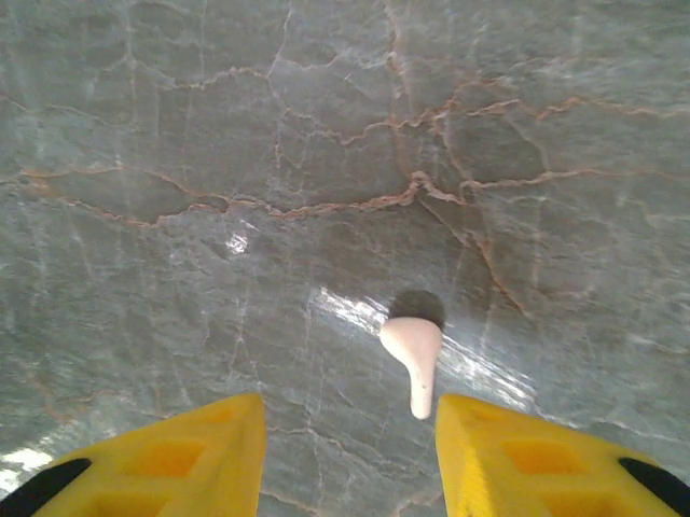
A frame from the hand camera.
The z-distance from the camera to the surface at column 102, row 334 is 15.2 cm.
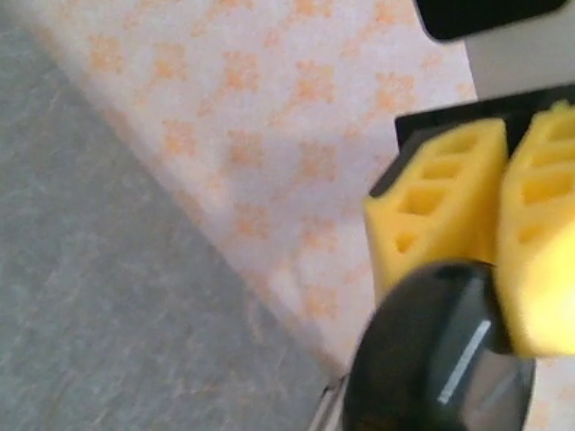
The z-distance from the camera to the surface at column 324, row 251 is 74.0 cm.
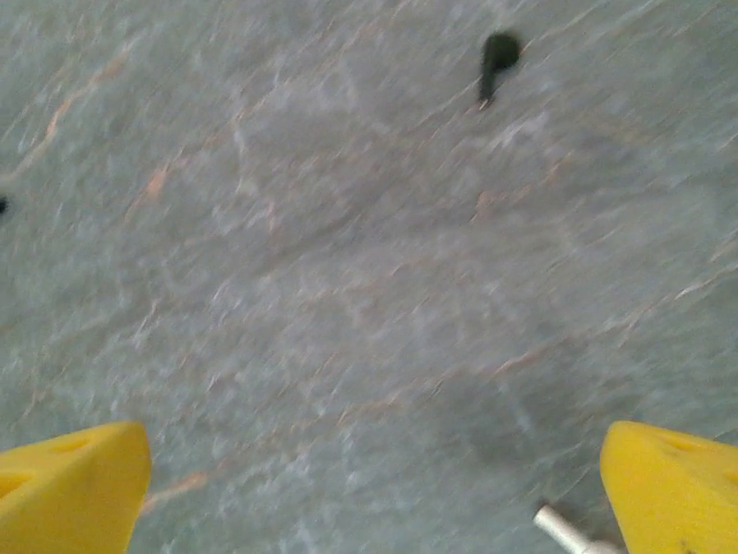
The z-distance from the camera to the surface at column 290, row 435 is 21.3 cm.
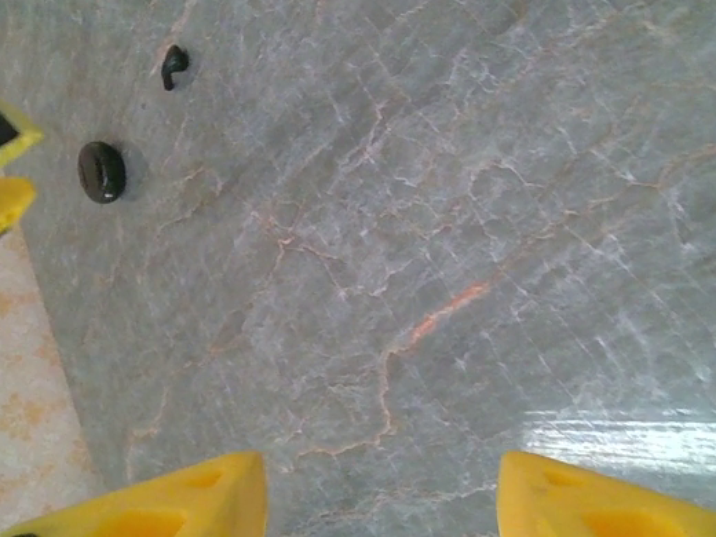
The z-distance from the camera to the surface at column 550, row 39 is 19.7 cm.
